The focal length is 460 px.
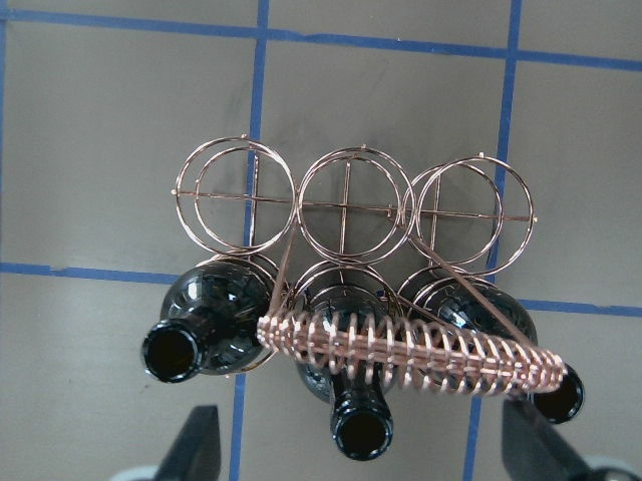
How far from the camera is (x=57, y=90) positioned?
43.4 cm

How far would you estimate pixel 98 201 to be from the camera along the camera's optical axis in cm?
44.4

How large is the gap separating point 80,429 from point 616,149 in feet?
1.958

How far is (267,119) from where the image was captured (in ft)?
1.442

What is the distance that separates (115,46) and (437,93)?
30.5 centimetres

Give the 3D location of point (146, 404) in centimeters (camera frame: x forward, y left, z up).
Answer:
(46.3, 18.0, -16.7)

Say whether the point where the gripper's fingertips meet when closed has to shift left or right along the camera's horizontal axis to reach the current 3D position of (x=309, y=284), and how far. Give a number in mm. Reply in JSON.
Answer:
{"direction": "left", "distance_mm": 27}

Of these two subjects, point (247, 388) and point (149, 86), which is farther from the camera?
point (247, 388)

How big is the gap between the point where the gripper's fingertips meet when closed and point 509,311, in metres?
0.163

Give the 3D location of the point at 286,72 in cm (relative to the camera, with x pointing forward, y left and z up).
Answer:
(43.6, 3.8, 15.5)

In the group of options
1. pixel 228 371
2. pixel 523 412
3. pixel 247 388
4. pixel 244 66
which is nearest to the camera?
pixel 523 412

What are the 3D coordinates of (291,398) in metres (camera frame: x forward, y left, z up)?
(0.464, 0.035, -0.161)

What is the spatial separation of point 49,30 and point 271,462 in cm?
46.9

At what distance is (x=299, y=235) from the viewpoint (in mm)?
448

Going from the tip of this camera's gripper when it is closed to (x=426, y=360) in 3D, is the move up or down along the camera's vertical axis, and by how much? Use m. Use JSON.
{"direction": "up", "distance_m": 0.023}

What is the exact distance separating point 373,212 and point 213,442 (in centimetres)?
33.4

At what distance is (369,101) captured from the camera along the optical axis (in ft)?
1.442

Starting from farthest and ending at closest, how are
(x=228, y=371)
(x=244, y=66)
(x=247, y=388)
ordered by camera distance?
(x=247, y=388), (x=244, y=66), (x=228, y=371)

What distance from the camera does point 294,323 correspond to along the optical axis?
0.140m

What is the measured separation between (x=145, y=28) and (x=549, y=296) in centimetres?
46.5

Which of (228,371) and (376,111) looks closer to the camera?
(228,371)

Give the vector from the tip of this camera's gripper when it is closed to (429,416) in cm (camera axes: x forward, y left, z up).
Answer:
(30.8, -9.3, -12.1)

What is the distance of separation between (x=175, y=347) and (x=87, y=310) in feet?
0.997

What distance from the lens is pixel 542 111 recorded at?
1.453 ft

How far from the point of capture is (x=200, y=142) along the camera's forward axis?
44.1cm

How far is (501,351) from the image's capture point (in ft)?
0.466
